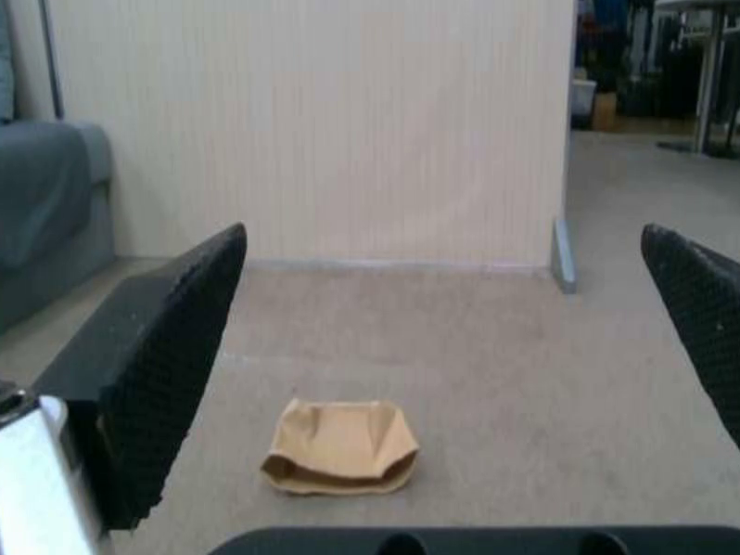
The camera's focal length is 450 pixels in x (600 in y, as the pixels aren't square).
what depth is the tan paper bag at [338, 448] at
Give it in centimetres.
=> 57 cm or so.
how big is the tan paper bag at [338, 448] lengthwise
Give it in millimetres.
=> Roughly 181 mm.
